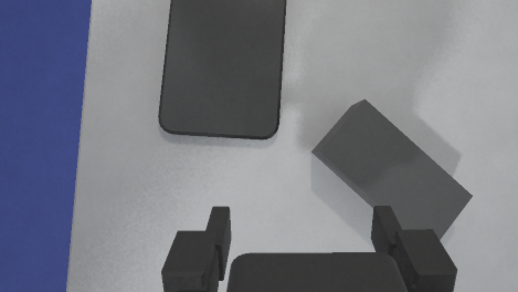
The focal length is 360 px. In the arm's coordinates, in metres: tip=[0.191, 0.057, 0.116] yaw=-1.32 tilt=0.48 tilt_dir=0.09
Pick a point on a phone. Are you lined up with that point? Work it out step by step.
Phone: at (226, 24)
Where the gripper would land: (286, 203)
Error right in the image ≈ -0.037 m
Error up in the image ≈ 0.111 m
Image right, in the arm's axes = (cos(yaw), sin(yaw)) = (cos(-1.32), sin(-1.32)) = (0.248, -0.969)
Image up, in the arm's axes = (-sin(yaw), cos(yaw)) = (0.969, 0.248)
Move = error right * image right + error up * image up = -0.037 * (0.248, -0.969) + 0.111 * (0.969, 0.248) = (0.098, 0.063) m
Goal = tip + move = (0.191, 0.057) + (0.098, 0.063) = (0.289, 0.120) m
Distance to move = sqrt(0.098^2 + 0.063^2) = 0.117 m
Lined up (within 0.02 m)? 0.117 >= 0.02, so no
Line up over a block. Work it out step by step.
Block: at (391, 170)
Where the gripper would land: (286, 203)
Error right in the image ≈ 0.057 m
Error up in the image ≈ 0.021 m
Image right, in the arm's axes = (cos(yaw), sin(yaw)) = (cos(-1.32), sin(-1.32)) = (0.248, -0.969)
Image up, in the arm's axes = (-sin(yaw), cos(yaw)) = (0.969, 0.248)
Move = error right * image right + error up * image up = 0.057 * (0.248, -0.969) + 0.021 * (0.969, 0.248) = (0.034, -0.050) m
Goal = tip + move = (0.191, 0.057) + (0.034, -0.050) = (0.225, 0.007) m
Distance to move = sqrt(0.034^2 + (-0.050)^2) = 0.060 m
Lined up to begin with (within 0.02 m)? 0.060 >= 0.02, so no
